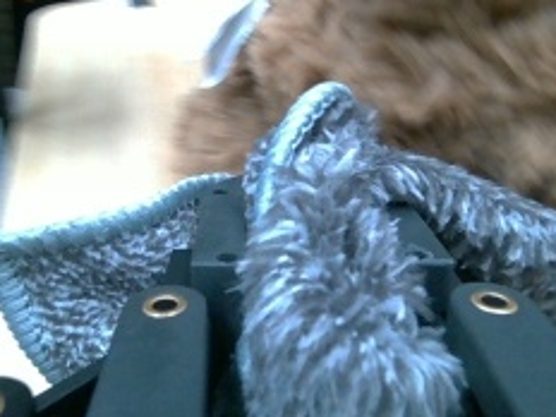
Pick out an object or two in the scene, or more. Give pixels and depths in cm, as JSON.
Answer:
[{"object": "cloth", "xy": [336, 300], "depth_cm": 7.0}]

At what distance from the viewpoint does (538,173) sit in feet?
0.351

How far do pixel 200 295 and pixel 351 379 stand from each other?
24 millimetres

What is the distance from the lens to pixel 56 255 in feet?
0.396

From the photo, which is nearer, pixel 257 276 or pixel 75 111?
pixel 257 276

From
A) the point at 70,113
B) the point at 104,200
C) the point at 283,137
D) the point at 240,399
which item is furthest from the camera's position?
the point at 70,113

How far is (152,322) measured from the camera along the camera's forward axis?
0.068 meters

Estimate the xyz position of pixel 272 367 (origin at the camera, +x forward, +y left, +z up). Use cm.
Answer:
(6.4, 0.1, -1.9)

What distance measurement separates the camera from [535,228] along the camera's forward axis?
0.096 m

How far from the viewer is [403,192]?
0.096m

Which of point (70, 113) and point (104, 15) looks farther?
point (104, 15)

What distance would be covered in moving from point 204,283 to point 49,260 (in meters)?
0.058

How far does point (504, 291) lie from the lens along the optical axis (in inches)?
2.94

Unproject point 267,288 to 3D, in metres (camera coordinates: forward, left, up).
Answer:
(0.071, 0.002, -0.011)

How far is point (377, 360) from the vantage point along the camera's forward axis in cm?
6.3

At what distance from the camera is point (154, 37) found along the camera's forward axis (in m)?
0.383

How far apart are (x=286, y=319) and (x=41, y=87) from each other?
0.323 metres

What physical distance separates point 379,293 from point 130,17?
0.398m
